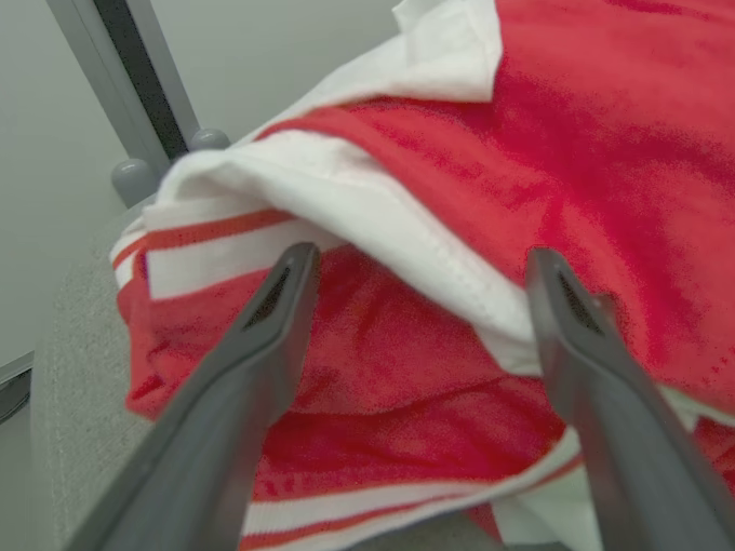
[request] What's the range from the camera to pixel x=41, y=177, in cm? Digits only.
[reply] 49.3
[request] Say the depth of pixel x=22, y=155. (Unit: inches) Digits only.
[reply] 18.6
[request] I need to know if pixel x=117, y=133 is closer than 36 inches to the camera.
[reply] yes
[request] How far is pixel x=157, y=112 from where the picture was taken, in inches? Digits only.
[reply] 20.2
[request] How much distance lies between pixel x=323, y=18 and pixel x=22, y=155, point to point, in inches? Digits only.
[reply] 11.9
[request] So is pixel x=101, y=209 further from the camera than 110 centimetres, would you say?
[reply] no
